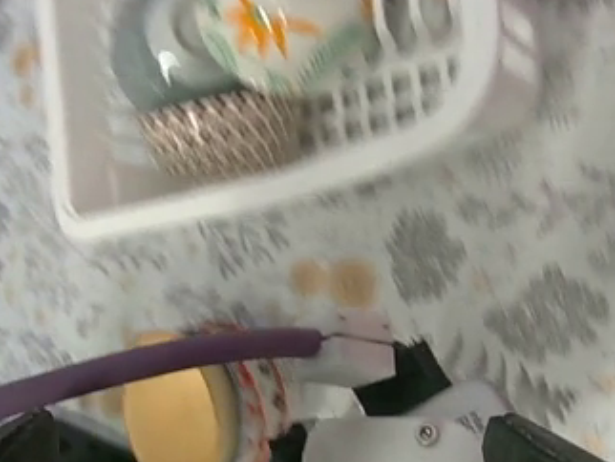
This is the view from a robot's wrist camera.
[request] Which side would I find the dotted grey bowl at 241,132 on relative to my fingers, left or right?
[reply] left
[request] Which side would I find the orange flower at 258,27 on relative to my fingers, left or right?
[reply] left
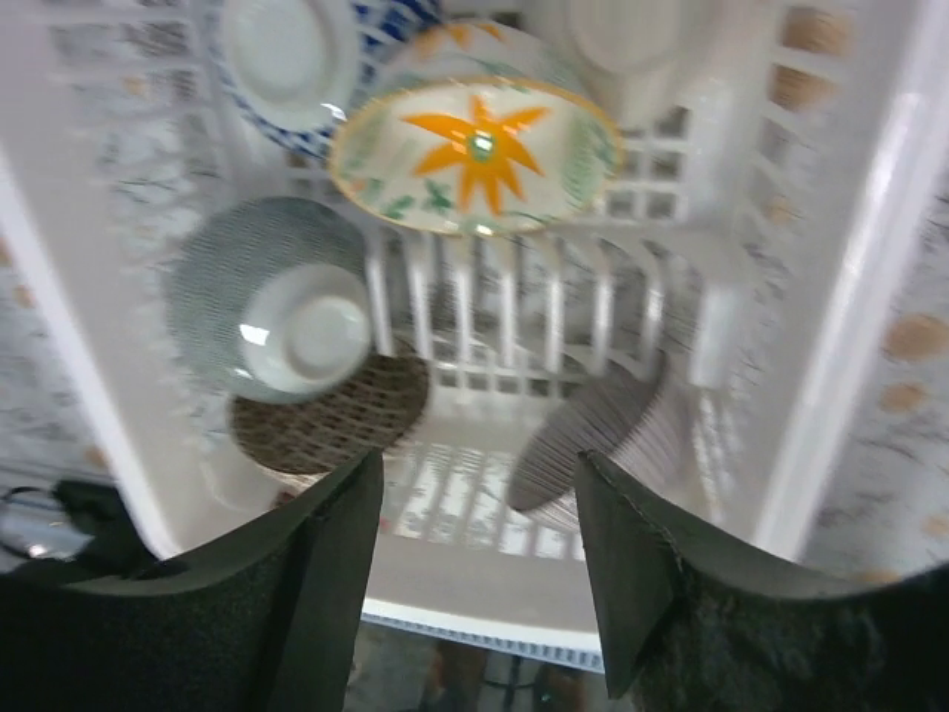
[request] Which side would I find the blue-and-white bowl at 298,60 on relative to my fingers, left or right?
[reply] left
